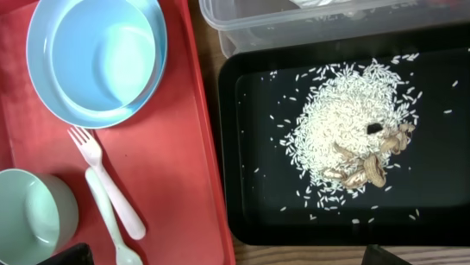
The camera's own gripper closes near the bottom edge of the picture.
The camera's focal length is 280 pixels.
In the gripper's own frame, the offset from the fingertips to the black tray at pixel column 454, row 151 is 21.5 cm right, 3.5 cm down and 17.0 cm forward.
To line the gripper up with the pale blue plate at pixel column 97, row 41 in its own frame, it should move 15.7 cm left and 5.6 cm up.
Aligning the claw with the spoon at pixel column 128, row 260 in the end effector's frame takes 11.8 cm left and 18.3 cm down.
